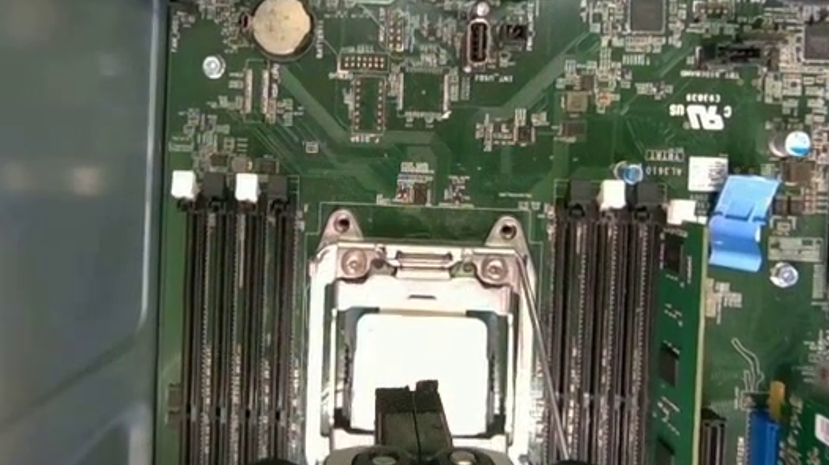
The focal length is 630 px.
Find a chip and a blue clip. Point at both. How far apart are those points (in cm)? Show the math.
Chip: pixel (645, 8), depth: about 20.9 cm
Blue clip: pixel (739, 218), depth: about 20.5 cm
Difference across the image: about 7.6 cm
Depth difference = 20.9 - 20.5 = 0.4 cm
Straight-line distance = sqrt(difference across the image^2 + depth difference^2) = sqrt(7.6^2 + 0.4^2) = 7.6 cm
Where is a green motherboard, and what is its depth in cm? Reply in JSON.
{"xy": [434, 92], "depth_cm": 21.2}
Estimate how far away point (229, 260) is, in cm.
21.3
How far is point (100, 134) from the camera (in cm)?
17.6
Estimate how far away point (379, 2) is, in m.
0.213
